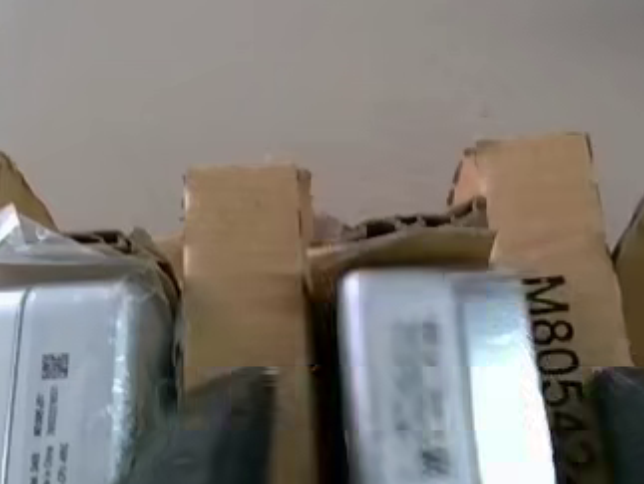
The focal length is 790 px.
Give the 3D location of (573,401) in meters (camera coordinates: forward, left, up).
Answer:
(0.102, -0.033, -0.021)

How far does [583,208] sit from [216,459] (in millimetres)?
64

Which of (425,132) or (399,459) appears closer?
(399,459)

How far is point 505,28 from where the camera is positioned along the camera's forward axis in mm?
178

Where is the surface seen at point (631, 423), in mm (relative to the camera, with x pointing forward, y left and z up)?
(95, -39, -23)

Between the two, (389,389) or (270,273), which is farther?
(270,273)

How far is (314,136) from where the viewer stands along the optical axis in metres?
0.166

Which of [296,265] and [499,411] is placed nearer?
[499,411]

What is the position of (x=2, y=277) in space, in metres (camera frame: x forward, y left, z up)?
(0.100, 0.040, -0.005)

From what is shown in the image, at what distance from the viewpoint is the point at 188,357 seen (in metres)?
0.108

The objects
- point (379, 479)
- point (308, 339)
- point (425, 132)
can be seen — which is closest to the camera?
point (379, 479)

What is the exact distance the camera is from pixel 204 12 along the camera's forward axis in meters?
0.183

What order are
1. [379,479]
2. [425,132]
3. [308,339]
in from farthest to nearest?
[425,132] > [308,339] > [379,479]

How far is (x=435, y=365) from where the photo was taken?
93 millimetres

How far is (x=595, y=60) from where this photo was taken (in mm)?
174

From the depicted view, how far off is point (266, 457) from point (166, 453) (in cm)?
1.4

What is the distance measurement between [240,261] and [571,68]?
0.097 meters

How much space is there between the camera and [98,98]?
0.172 meters

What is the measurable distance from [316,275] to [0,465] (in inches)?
1.82

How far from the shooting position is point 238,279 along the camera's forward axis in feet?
0.370

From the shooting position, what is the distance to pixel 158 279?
0.343 feet

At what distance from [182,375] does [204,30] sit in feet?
0.322

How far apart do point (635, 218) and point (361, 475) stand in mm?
53
